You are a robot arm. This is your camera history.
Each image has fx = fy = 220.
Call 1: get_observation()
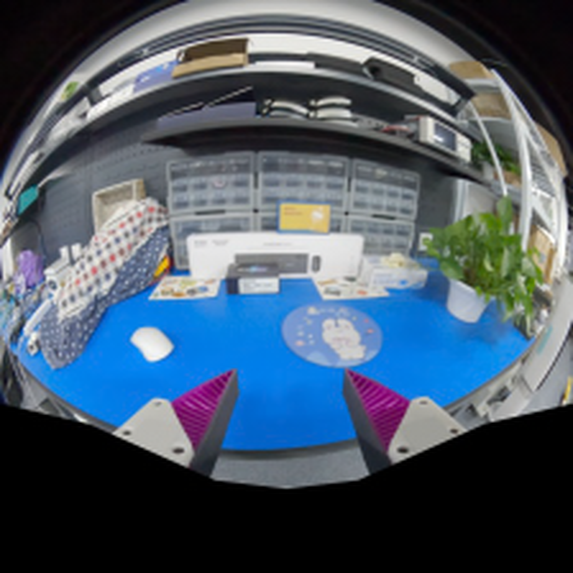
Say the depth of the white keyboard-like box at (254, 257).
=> 25.5 inches
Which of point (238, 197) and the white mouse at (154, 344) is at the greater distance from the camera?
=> Point (238, 197)
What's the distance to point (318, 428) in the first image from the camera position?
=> 10.4 inches
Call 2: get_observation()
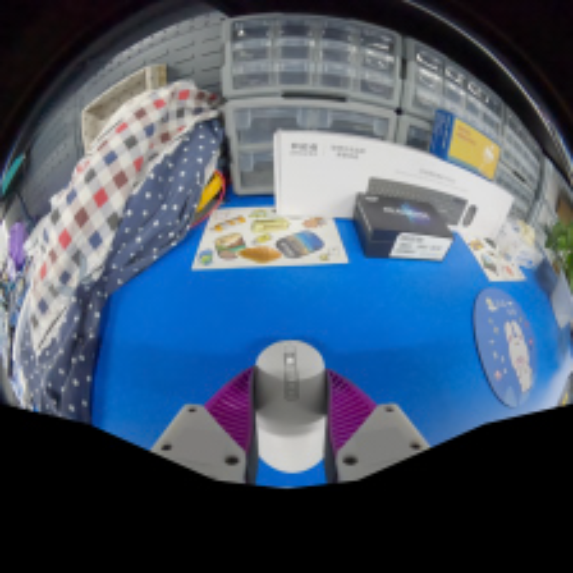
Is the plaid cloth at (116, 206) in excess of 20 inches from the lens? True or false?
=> False
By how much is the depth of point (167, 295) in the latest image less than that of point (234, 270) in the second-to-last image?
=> 14.1 inches
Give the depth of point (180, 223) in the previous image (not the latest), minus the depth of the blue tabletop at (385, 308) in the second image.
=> 15.6 inches
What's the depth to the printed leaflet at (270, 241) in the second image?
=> 12.3 inches
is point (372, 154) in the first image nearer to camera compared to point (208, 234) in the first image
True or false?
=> False
